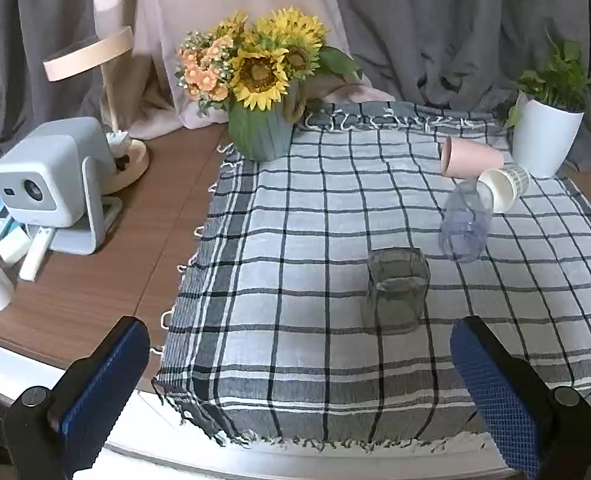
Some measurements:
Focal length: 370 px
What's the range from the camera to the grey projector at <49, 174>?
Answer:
about 40cm
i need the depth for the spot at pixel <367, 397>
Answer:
about 35cm
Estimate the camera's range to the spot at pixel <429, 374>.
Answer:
about 36cm
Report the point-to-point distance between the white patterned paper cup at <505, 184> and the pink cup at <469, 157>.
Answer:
about 9cm
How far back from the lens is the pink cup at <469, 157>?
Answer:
about 56cm
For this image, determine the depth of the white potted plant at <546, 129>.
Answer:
about 53cm
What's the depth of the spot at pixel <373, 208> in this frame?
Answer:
about 56cm
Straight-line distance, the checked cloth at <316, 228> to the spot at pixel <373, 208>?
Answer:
about 10cm
